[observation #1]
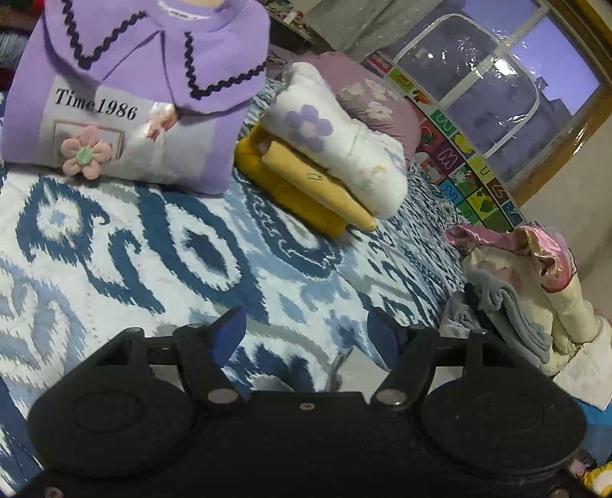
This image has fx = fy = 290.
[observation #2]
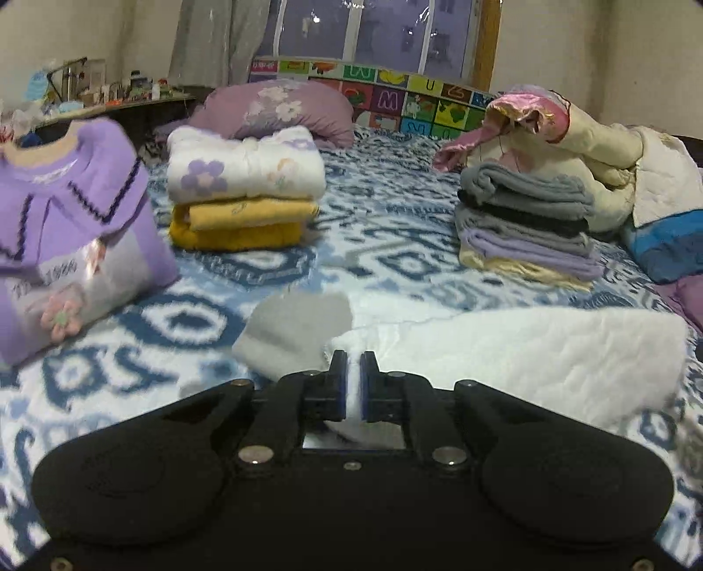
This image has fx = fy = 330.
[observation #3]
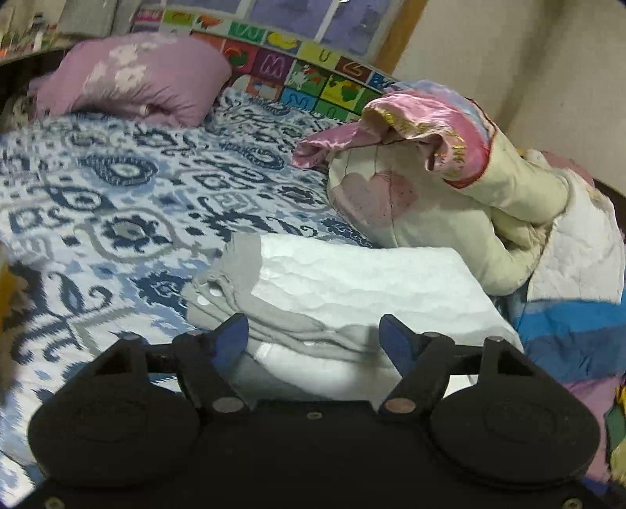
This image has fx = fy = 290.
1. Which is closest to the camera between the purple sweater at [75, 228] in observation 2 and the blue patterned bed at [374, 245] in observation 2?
the purple sweater
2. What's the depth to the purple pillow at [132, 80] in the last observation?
59.8 centimetres
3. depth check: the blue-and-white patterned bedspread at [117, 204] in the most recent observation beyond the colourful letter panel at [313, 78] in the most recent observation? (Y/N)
N
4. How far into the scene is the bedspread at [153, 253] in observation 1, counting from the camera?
19.3 centimetres
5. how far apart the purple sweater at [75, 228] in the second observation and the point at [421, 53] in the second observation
170.1 centimetres
